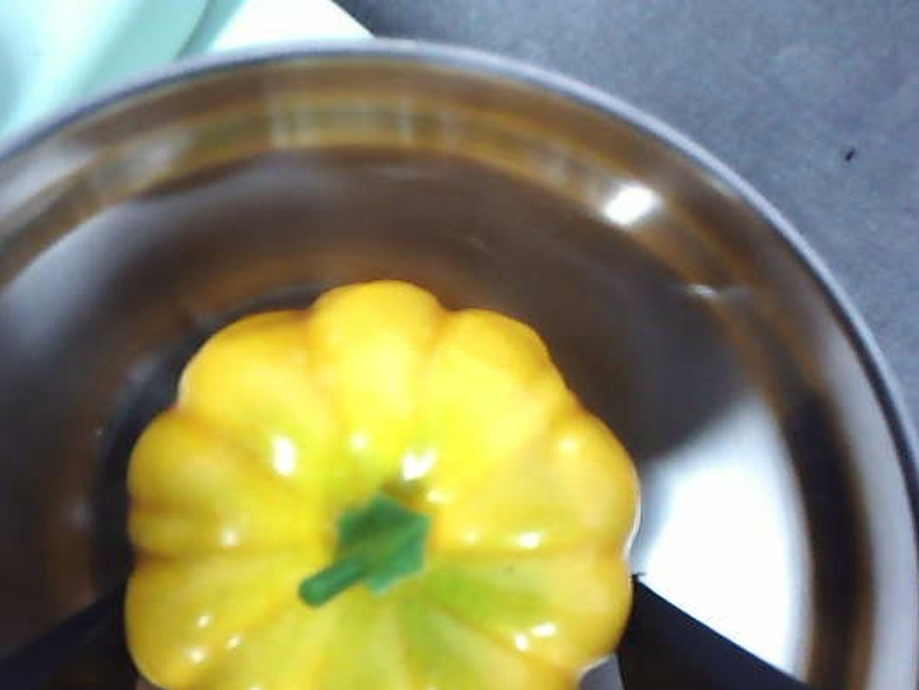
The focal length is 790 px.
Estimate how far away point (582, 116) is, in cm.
9.8
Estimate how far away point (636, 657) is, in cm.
10.8
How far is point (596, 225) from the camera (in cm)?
11.1
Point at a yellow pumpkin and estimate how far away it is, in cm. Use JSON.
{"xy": [364, 526], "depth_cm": 9.5}
